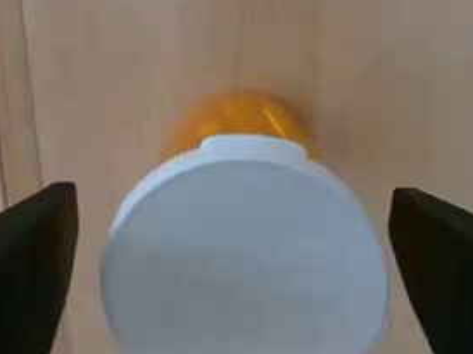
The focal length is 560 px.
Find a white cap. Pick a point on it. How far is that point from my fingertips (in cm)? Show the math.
Where the fingertips would meet: pixel (243, 216), depth ~ 11.0 cm
White cap: pixel (244, 280), depth ~ 9.0 cm
Ahead = object depth - fingertip depth = 9.0 - 11.0 = -2.0 cm
Right of the fingertips ~ -0.2 cm
Down from the fingertips ~ 0.7 cm
Distance = sqrt(ahead**2 + right**2 + down**2) = sqrt((-2.0)**2 + (-0.2)**2 + 0.7**2) = 2.1 cm
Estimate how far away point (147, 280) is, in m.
0.092
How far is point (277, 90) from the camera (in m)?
0.147
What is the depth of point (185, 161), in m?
0.087
